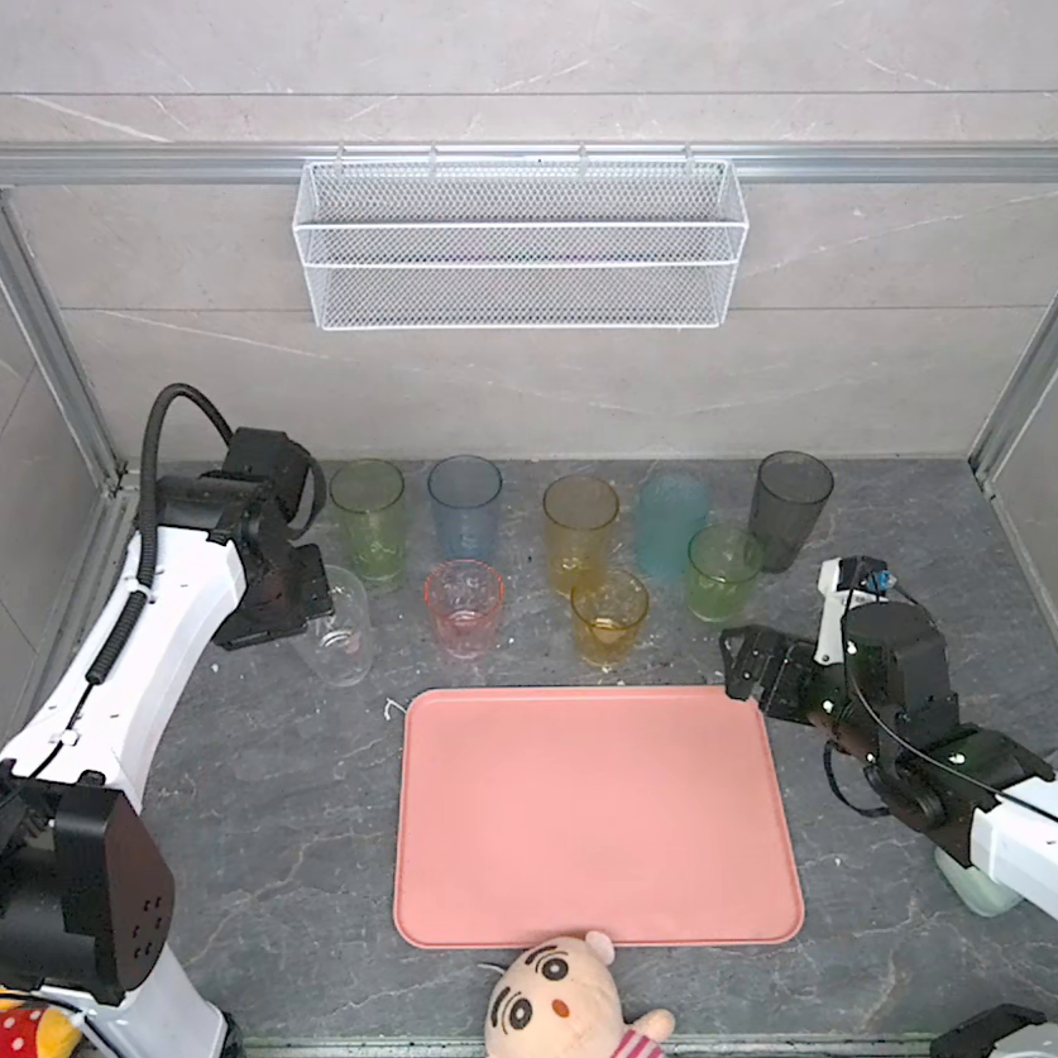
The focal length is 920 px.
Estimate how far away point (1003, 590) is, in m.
1.110
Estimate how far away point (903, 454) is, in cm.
127.7
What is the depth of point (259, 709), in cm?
99.7
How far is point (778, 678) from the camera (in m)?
0.746
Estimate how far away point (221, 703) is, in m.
1.009
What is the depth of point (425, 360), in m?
1.160
